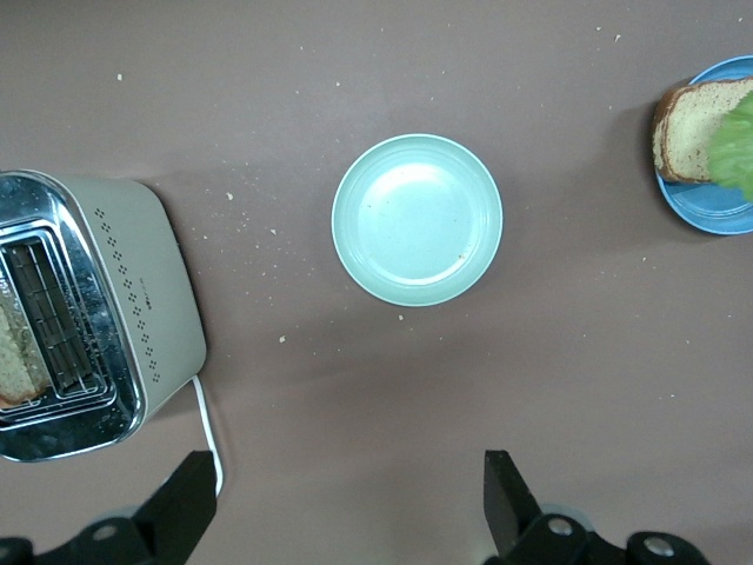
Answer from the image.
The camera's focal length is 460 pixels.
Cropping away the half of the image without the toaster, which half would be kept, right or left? Left
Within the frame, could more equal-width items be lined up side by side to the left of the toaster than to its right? No
